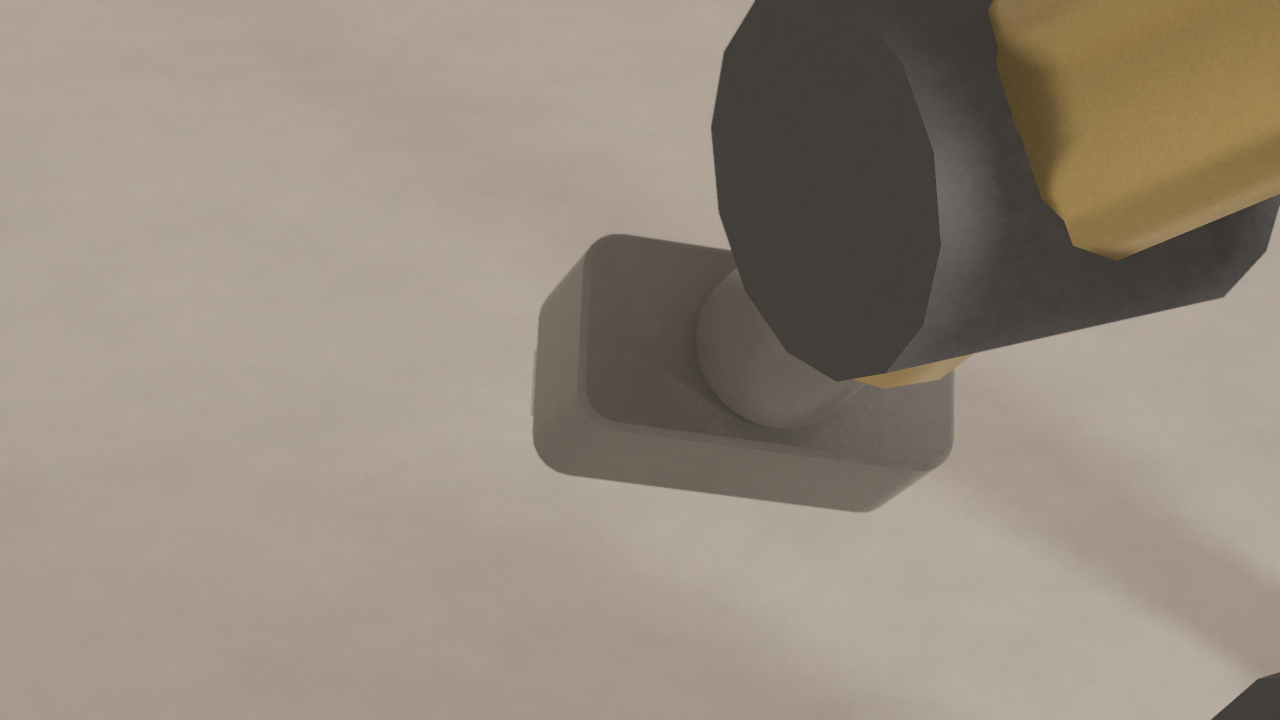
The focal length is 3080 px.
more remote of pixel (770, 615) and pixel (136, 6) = pixel (136, 6)
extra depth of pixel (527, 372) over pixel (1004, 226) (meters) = 0.70
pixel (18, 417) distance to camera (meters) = 1.27
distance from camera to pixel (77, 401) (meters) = 1.29
